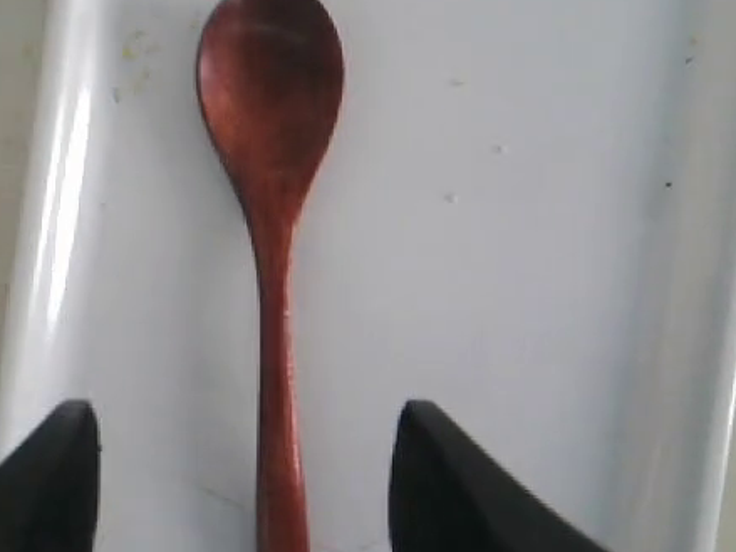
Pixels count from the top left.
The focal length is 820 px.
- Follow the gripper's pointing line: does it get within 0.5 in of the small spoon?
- No.
